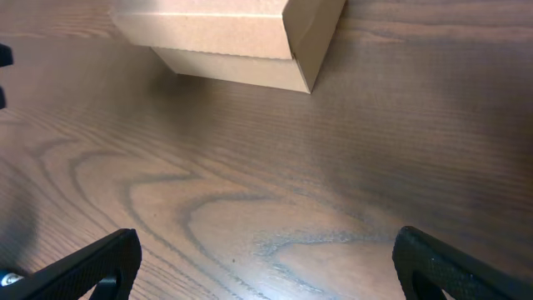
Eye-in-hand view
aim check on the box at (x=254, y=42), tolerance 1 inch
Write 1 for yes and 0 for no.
0

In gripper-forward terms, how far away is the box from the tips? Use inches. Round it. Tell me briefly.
That'd be 6 inches.

